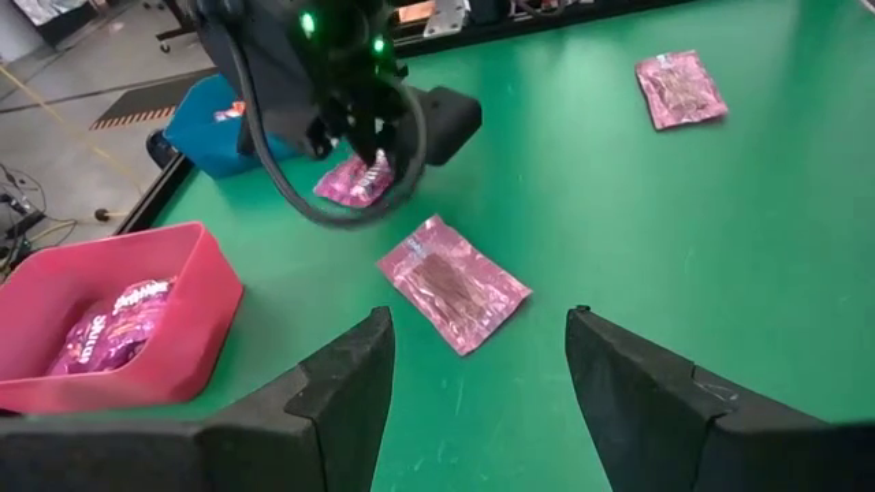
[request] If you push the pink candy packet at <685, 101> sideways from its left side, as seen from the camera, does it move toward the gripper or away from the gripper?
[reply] away from the gripper
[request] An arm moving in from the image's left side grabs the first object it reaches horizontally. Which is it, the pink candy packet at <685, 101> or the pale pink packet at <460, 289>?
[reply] the pale pink packet
